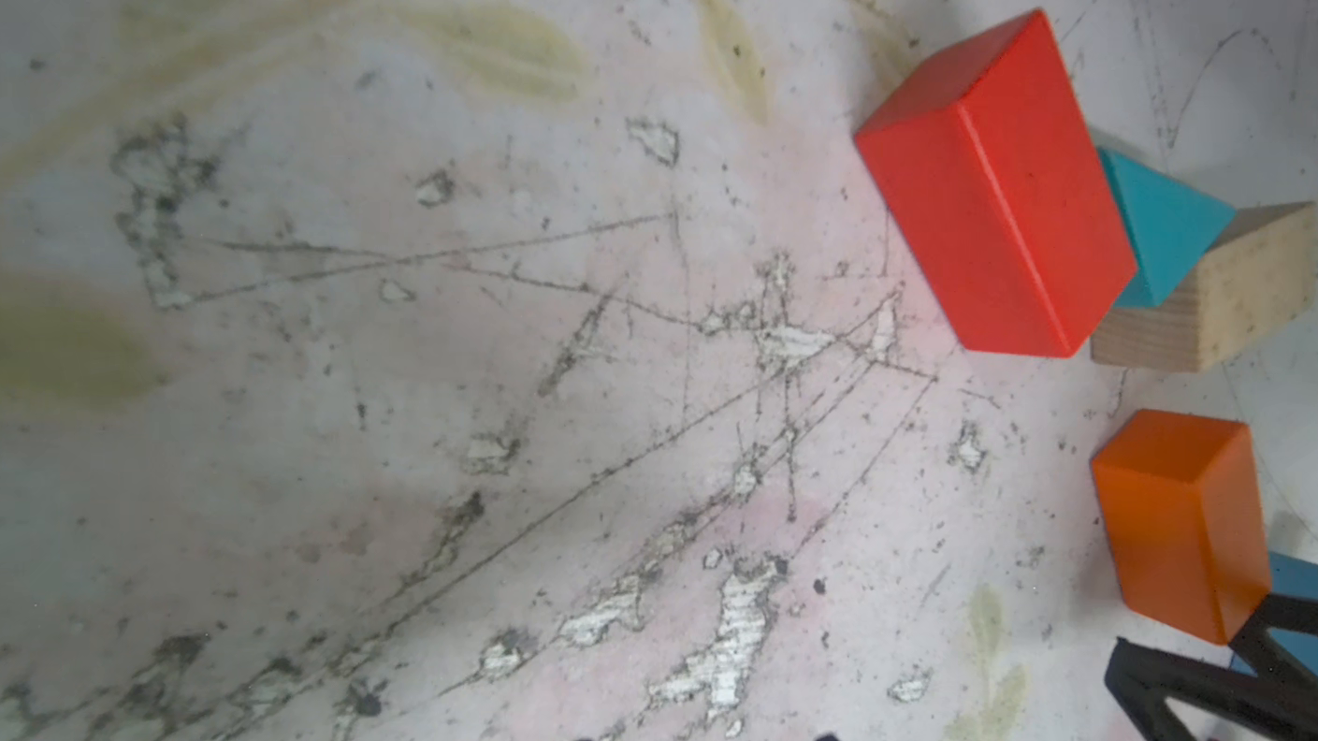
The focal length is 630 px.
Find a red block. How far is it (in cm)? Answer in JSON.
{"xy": [977, 143], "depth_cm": 11.6}
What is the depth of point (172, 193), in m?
0.09
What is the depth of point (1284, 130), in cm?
21.8
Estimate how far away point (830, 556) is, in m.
0.15
